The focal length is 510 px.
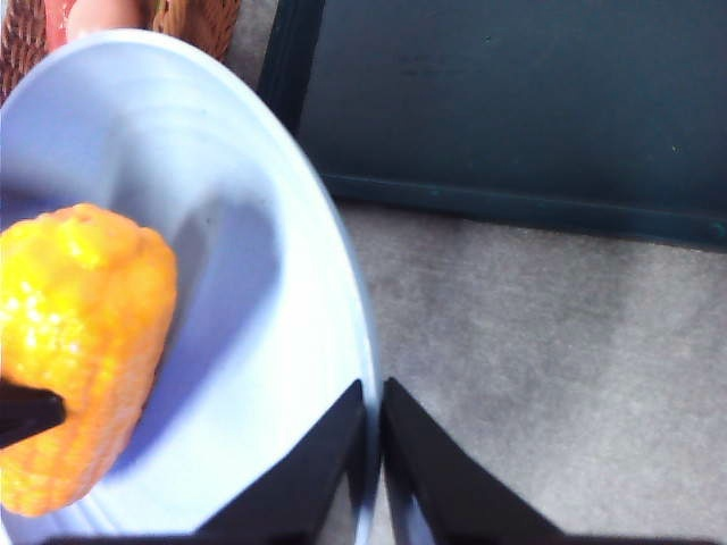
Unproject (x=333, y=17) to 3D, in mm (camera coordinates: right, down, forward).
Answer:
(-22, -144, 293)

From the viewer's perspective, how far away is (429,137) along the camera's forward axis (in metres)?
0.25

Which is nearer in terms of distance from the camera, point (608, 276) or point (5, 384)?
point (5, 384)

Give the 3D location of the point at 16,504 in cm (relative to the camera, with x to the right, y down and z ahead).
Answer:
(-9.9, 6.5, 14.1)

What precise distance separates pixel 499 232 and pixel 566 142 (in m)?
0.04

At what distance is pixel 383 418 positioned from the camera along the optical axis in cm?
10.4

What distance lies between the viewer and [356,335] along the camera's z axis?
99mm

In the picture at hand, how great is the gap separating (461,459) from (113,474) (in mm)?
131

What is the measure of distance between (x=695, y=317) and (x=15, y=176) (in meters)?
0.23

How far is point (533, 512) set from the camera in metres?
0.07

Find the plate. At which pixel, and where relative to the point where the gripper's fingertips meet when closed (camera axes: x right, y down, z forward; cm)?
(267,295), offset (-3.0, -2.3, 2.0)

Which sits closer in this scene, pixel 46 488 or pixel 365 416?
pixel 365 416

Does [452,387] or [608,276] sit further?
[452,387]

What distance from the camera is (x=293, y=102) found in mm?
295

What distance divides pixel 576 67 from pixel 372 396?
181mm

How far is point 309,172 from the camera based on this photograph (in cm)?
10.5

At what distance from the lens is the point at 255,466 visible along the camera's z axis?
139mm

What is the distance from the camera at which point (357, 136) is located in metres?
0.27
